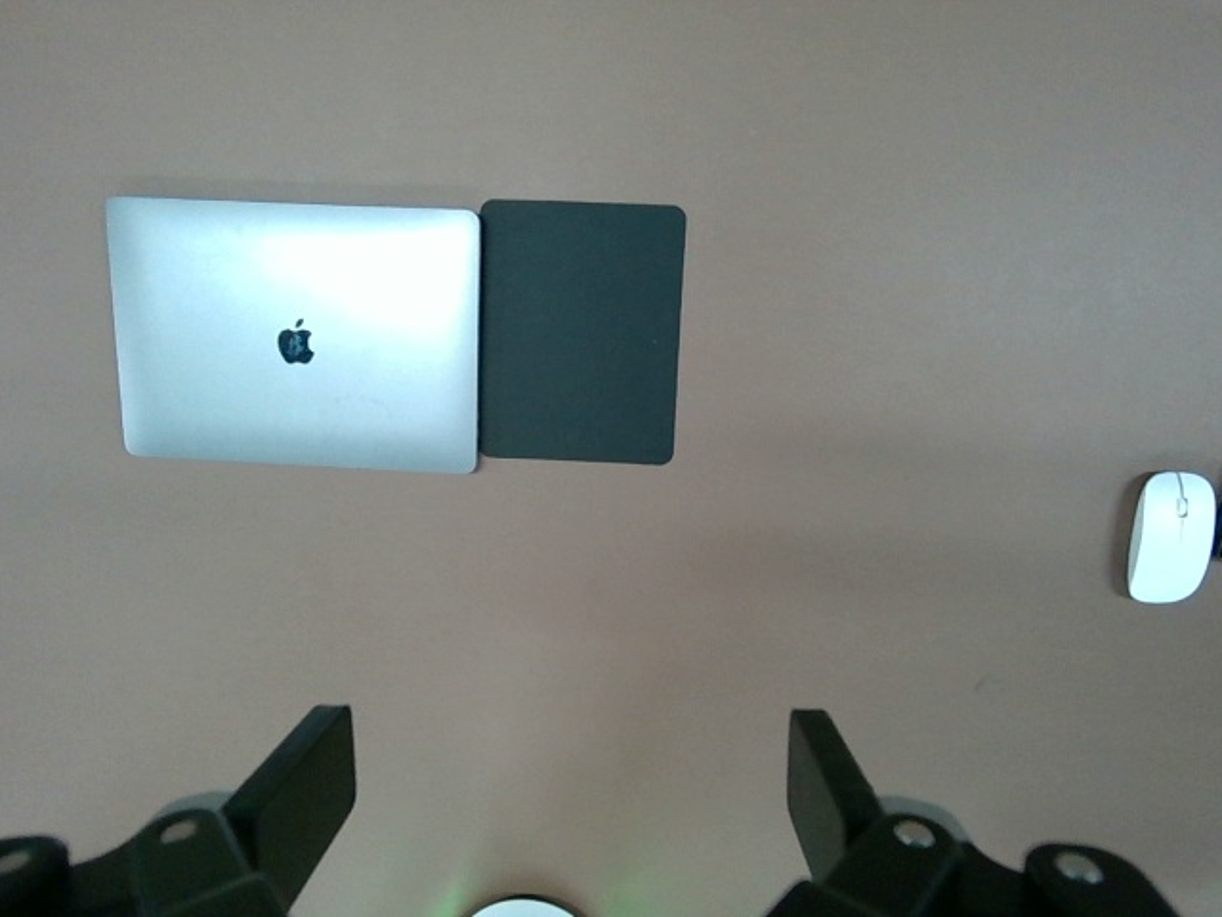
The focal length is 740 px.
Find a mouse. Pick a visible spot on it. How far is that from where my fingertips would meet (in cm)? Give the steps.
Where the fingertips would meet: at (570, 746), depth ≈ 16.4 cm
Mouse: at (1167, 537), depth ≈ 59.8 cm
Forward = object depth - fingertip depth = 59.8 - 16.4 = 43.4 cm
Right of the fingertips ≈ 45.9 cm
Down from the fingertips ≈ -0.4 cm
Straight-line distance = √(forward² + right² + down²) = √(43.4² + 45.9² + (-0.4)²) = 63.2 cm
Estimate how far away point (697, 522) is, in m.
0.628
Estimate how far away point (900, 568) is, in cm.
63.1
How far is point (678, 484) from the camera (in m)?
0.622
